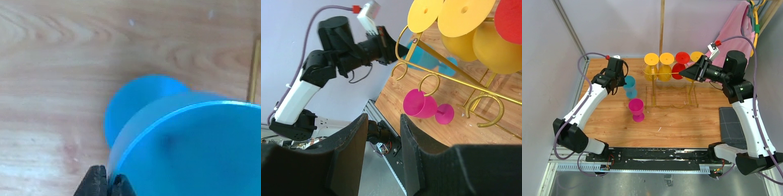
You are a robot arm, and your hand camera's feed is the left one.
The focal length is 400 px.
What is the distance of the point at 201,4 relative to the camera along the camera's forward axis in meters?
0.326

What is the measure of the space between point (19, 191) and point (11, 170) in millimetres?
19

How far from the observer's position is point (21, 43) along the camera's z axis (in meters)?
0.313

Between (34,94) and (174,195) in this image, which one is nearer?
(174,195)

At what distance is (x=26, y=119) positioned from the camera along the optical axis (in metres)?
0.316

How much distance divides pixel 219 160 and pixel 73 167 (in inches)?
6.54

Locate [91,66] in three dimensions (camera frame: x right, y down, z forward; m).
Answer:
(-0.032, -0.025, 0.319)

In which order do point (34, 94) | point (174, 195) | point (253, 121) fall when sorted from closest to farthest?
point (253, 121)
point (174, 195)
point (34, 94)

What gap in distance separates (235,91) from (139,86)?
83 mm

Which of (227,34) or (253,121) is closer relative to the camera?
(253,121)

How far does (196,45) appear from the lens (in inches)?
12.88

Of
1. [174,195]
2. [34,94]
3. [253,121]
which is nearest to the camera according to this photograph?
[253,121]

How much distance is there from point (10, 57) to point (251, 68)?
0.195m

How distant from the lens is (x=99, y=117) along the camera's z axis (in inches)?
12.67

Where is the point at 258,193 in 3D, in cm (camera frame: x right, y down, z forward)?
(5.5, 4.2, 17.1)

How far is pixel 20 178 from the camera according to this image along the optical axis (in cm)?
31.7

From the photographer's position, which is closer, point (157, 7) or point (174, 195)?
point (174, 195)

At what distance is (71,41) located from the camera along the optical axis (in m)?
0.317

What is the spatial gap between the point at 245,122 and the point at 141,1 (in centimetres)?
18.0

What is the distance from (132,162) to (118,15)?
0.549 feet

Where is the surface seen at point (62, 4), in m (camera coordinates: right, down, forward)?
(-0.054, -0.073, 0.315)

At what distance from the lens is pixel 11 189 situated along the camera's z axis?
0.317 meters

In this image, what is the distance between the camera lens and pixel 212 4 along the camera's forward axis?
32.7 centimetres
